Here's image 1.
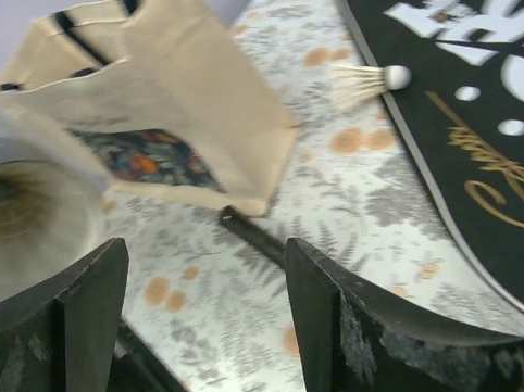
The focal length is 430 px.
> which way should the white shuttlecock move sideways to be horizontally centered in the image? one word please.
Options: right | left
left
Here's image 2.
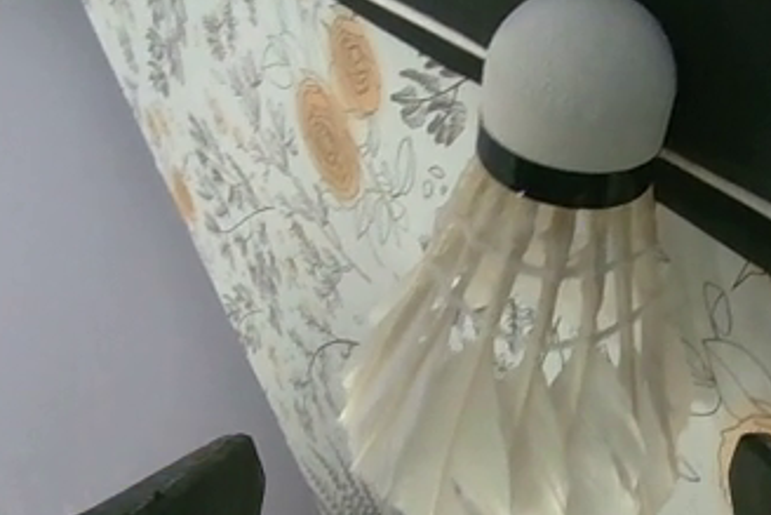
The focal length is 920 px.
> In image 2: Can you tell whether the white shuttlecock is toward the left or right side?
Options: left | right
right
